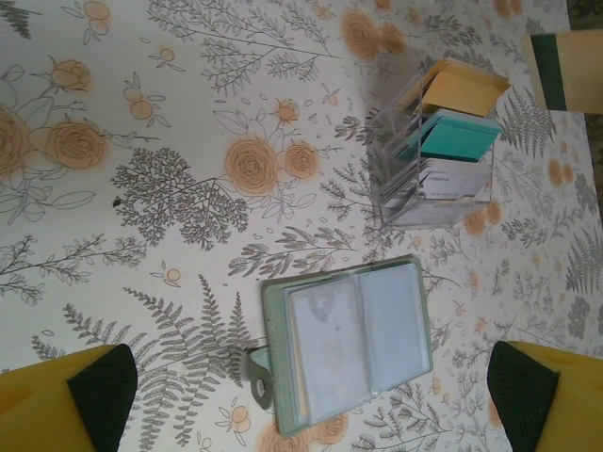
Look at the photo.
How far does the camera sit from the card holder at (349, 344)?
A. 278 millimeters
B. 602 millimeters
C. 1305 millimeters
A. 278 millimeters
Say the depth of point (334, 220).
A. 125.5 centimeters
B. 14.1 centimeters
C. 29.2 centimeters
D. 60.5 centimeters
C. 29.2 centimeters
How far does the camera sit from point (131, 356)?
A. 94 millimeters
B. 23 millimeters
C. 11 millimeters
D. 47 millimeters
A. 94 millimeters
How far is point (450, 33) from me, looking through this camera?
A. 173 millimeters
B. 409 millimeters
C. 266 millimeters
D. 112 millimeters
B. 409 millimeters
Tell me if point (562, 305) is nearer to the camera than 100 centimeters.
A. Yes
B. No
A. Yes
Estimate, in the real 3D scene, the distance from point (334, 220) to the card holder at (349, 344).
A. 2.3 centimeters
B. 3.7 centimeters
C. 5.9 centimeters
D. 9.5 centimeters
D. 9.5 centimeters
